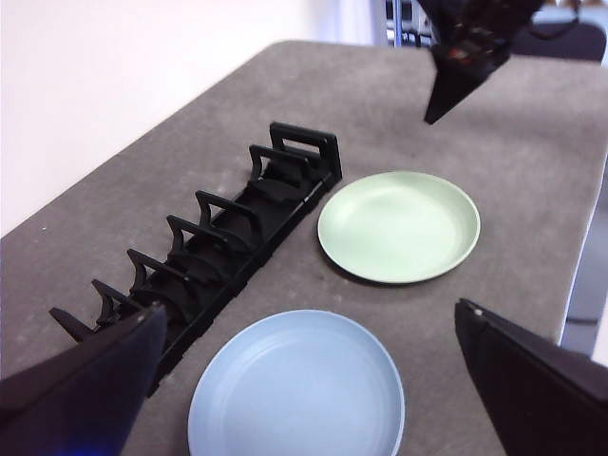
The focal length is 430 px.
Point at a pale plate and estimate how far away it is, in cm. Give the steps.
Position in the image: (305, 384)
Edges: (199, 382), (400, 382)
Size in the image = 400 - 199 = 201 px
True size ≈ 19.4 cm
Depth = focal length · true size / size in the image = 430 · 19.4 / 201 = 41.5 cm
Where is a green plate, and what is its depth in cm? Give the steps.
Position in the image: (397, 227)
Edges: (317, 227), (480, 227)
Size in the image = 480 - 317 = 163 px
True size ≈ 20.2 cm
Depth = focal length · true size / size in the image = 430 · 20.2 / 163 = 53.3 cm
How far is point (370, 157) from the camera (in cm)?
68.8
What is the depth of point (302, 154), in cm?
65.4
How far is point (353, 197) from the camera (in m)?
0.610
